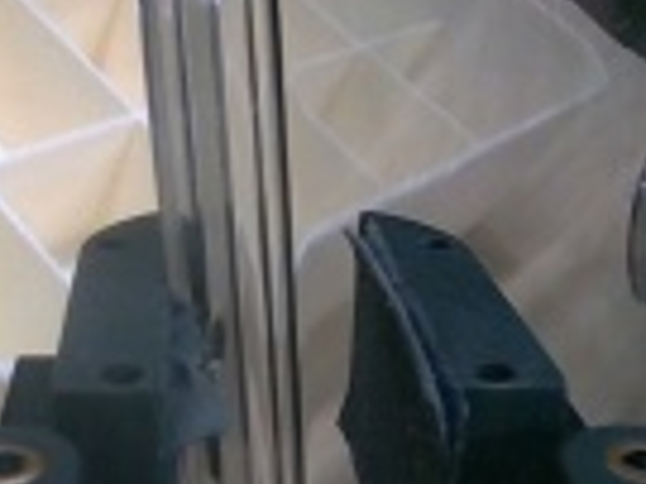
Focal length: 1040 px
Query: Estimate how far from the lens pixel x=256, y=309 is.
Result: 3.5 inches
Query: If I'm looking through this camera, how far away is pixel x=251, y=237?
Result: 3.4 inches
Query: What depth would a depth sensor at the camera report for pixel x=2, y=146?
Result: 12.3 inches
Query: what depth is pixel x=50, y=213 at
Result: 10.4 inches
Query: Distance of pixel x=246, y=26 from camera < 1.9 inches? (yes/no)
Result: no
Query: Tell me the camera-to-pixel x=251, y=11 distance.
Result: 3.3 inches
